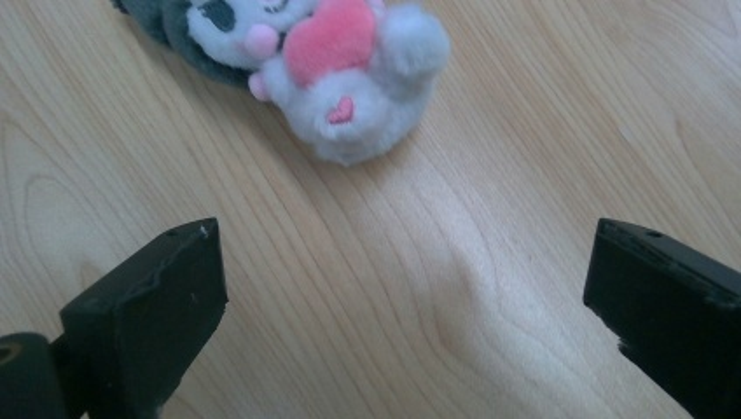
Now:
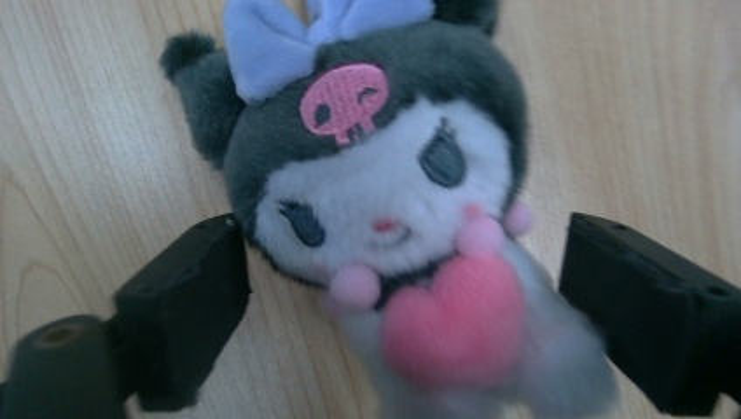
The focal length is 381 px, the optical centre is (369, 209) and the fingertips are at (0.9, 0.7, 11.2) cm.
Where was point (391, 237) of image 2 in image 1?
[277, 2]
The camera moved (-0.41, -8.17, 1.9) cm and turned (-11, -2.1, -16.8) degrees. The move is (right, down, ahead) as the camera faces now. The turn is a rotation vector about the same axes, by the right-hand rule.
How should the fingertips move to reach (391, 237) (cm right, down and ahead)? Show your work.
Same point in image 1: (277, 2)
Lens distortion: small
Corrected for the turn = (277, 2) rotated by (11, 2.1, 16.8) degrees = (363, -122)
Parallax in y = -122 - 237 = -359 px
Pixels from centre = -122 - 209 = -331 px
Depth = (focal length * move down - pixels from centre * move ahead) / parallax = (381 * (-8.17) - (-331) * 1.9) / (-359) = (-3112.77 - (-628.9)) / (-359) = -2483.87 / (-359) = 6.9 cm
Right of the camera = (x - centre x) * depth / focal length = (391 - 369) * 6.9 / 381 = 0.4 cm
Down from the camera = (y - centre y) * depth / focal length = (237 - 209) * 6.9 / 381 = 0.5 cm
From the fingertips = (right, down, depth) - fingertips = (0.4, 0.5, 6.9) - (0.9, 0.7, 11.2) = (-0.5, -0.2, -4.3) cm
Between the fingers? maybe
